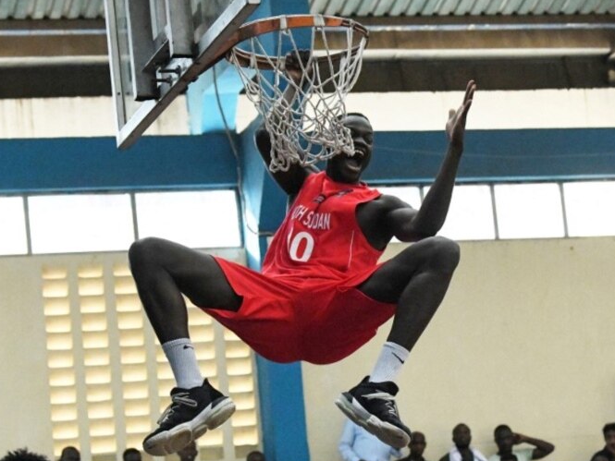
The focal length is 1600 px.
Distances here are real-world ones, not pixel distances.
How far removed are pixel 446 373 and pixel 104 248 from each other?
3530 millimetres

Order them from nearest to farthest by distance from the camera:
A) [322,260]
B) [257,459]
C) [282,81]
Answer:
[322,260], [282,81], [257,459]

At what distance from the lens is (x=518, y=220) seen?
1614 centimetres

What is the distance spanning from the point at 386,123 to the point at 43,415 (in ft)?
16.4

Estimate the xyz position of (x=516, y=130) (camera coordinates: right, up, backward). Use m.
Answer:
(2.09, 1.00, -15.96)

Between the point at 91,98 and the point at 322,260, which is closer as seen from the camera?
the point at 322,260

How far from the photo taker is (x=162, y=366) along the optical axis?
14.9 metres

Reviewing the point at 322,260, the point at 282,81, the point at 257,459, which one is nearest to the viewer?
the point at 322,260

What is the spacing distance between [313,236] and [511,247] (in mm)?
9386

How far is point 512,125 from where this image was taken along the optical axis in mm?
17503

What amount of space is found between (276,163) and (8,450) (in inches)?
304

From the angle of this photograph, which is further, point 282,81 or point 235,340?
point 235,340

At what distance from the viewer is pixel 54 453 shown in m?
14.5

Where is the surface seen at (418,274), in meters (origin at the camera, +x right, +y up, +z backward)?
(0.45, -0.18, -6.54)

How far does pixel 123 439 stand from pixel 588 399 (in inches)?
182

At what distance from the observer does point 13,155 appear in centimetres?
1471

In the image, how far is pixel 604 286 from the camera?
16.2m

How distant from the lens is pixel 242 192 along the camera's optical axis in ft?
49.9

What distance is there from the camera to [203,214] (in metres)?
15.3

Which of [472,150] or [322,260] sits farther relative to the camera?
[472,150]

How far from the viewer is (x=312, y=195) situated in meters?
7.04

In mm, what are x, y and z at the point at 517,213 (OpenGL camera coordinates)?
(2123, 168, -16150)

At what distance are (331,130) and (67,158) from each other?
26.8ft
